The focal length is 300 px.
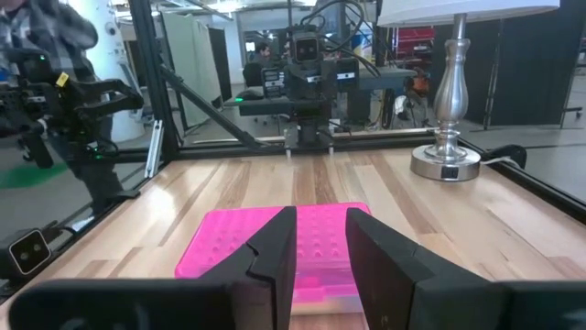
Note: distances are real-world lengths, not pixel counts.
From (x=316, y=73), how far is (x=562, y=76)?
14.487 feet

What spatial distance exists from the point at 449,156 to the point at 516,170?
11.9cm

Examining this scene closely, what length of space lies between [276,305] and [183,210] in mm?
495

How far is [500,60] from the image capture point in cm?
359.3

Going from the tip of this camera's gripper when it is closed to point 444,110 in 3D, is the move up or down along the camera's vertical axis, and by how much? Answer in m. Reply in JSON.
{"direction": "up", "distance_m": 0.125}

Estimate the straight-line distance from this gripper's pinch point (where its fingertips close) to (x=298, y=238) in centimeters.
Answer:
20.3

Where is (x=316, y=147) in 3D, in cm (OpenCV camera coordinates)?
(5.6, -5.0, 74.3)

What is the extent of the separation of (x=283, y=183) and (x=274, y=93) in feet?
0.593

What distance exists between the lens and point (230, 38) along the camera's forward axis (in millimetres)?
4865

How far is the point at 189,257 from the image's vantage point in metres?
0.294

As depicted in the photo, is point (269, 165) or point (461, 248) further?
point (269, 165)

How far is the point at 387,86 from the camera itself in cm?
122.7

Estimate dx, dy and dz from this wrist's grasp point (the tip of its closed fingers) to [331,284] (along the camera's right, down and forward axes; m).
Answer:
(0.023, 0.086, 0.157)

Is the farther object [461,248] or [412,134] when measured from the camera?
[412,134]

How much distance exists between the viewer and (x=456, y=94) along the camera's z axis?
21.18 inches

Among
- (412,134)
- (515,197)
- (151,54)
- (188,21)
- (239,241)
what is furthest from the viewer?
(188,21)

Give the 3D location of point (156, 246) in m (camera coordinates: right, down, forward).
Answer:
(-0.196, 0.112, 0.423)

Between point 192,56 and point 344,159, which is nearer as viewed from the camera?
point 344,159

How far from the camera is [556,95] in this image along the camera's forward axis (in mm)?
3598

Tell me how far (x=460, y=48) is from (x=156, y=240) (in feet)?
1.929

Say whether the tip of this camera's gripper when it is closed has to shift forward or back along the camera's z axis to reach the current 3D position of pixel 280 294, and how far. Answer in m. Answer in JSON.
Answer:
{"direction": "back", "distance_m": 0.042}

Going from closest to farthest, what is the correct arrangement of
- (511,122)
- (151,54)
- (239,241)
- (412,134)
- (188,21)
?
(239,241), (151,54), (412,134), (511,122), (188,21)

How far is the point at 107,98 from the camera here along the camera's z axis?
899mm

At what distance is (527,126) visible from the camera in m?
3.814

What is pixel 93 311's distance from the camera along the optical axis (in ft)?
0.119

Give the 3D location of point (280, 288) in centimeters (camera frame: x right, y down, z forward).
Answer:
(-0.3, 2.7, 6.7)

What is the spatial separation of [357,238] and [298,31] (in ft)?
1.893
